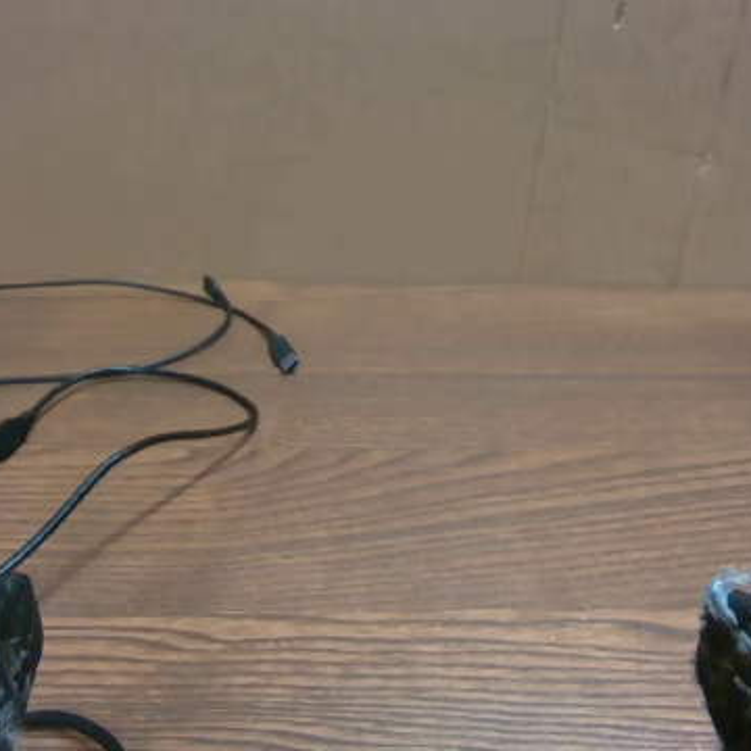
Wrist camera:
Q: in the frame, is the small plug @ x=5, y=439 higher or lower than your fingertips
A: Higher.
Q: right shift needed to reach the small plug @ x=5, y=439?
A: No.
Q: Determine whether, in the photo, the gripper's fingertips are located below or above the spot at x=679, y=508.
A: Below.
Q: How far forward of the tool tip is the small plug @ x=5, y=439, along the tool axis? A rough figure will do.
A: 0.27 meters.
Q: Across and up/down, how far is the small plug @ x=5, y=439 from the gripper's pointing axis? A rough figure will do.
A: 0.22 meters to the left, 0.13 meters down.
